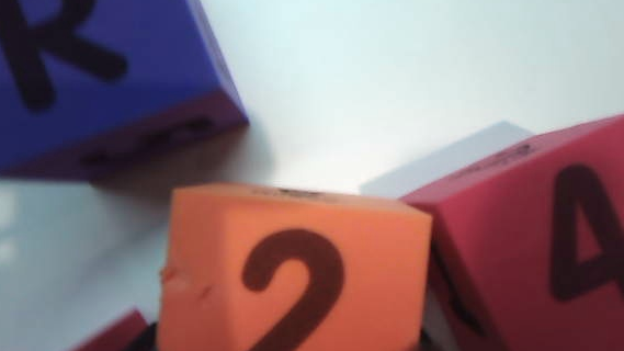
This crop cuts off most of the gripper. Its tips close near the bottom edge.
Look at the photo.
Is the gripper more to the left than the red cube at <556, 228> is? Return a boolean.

true

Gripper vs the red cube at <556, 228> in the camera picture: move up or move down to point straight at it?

up

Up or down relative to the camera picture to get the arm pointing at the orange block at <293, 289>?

up

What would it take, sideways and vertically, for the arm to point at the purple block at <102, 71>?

4 cm left, then 4 cm up

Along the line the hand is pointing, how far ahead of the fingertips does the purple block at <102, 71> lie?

about 3 cm

